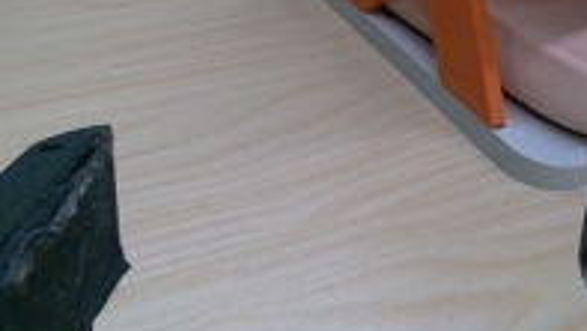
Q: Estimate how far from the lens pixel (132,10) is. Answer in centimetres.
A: 35.4
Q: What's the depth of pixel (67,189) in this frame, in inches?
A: 3.2
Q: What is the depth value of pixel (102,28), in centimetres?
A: 33.7
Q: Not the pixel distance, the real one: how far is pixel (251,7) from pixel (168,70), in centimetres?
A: 7.8
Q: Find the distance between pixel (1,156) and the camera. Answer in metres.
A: 0.255
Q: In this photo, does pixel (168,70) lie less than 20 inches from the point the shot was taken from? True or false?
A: true
